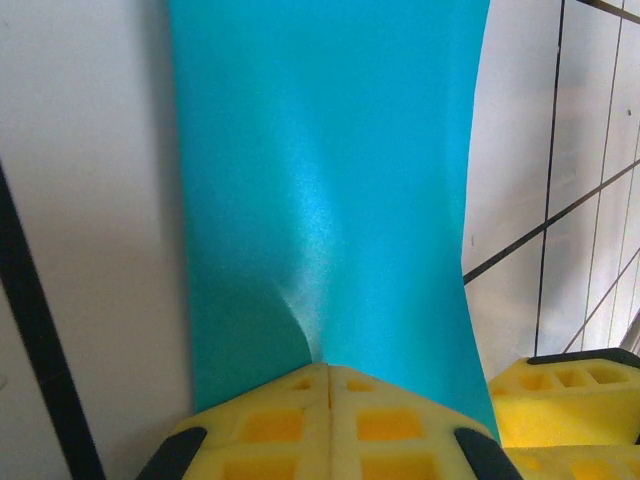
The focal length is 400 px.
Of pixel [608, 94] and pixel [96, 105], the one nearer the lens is pixel [96, 105].
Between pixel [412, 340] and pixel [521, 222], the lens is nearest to pixel [412, 340].
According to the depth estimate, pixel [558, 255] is 213 mm from the camera.
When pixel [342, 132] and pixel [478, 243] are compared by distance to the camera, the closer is pixel [342, 132].
